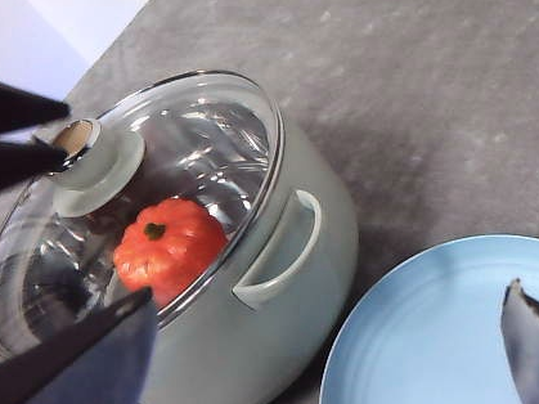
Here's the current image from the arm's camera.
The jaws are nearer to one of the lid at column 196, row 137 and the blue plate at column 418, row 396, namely the blue plate.
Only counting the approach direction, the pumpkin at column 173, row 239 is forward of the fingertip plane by 24.3 centimetres.
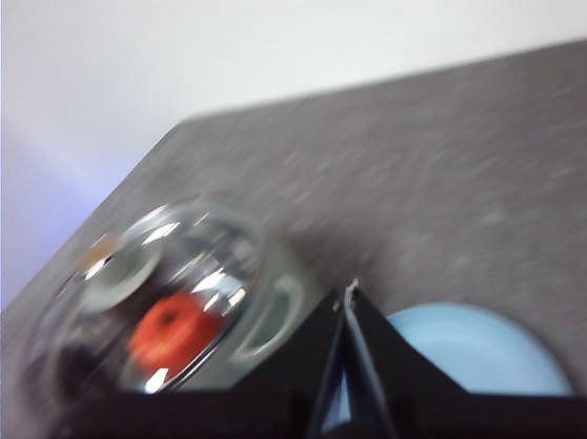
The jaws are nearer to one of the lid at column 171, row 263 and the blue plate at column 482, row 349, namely the blue plate.
